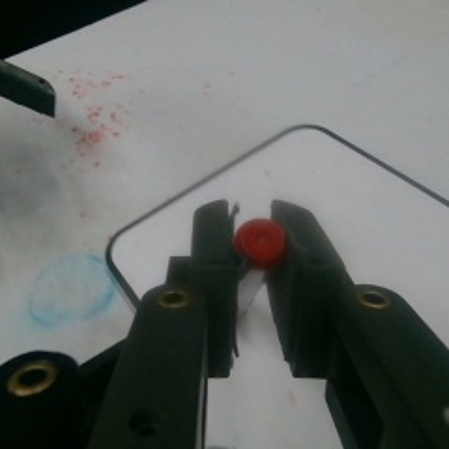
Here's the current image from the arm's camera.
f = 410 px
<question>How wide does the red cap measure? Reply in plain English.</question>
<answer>Something like 0.4 inches.</answer>
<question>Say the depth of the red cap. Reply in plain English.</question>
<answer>Roughly 3.5 inches.</answer>
